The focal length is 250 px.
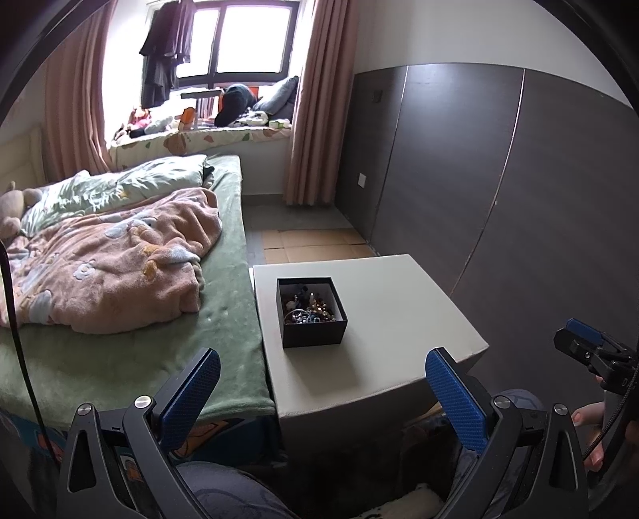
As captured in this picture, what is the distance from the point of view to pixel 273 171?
1806 mm

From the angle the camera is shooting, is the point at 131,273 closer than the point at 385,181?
Yes

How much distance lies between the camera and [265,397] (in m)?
0.32

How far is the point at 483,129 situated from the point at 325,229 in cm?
123.8

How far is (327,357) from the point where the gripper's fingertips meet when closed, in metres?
0.28

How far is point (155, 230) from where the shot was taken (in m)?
0.50

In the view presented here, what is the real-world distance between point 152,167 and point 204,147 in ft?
2.66

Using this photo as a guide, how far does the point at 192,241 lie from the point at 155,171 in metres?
0.59

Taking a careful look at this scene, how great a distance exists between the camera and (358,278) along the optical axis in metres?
0.58

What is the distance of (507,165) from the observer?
0.59 meters

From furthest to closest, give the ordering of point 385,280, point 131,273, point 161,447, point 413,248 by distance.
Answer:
point 413,248, point 385,280, point 131,273, point 161,447

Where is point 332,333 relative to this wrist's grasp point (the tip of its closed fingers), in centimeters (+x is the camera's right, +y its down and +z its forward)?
(1.9, 5.6, 26.4)

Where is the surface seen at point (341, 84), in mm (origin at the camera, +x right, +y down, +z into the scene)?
(143, -1398, 1371)

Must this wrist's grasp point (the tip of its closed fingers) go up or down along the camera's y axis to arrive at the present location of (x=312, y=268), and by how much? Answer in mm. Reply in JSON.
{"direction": "up", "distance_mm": 58}

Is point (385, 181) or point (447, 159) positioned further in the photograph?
point (385, 181)

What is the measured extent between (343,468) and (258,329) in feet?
1.70

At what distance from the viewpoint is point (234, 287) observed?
0.50 metres

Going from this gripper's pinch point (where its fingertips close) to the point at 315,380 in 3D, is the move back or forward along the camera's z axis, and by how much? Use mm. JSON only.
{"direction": "forward", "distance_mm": 221}

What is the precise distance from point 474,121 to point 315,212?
1.42 m

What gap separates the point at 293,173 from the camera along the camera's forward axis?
66.97 inches

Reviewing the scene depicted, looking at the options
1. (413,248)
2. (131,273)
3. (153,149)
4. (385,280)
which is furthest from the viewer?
(153,149)

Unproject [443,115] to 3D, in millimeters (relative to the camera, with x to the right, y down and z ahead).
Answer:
(535, -710, 809)

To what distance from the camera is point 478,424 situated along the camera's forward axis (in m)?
0.06

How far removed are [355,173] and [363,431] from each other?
5.351 feet

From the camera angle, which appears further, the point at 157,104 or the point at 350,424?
the point at 157,104

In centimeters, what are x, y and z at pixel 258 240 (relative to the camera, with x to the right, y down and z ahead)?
(-39.8, -23.8, 151.3)

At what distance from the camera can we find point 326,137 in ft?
5.37
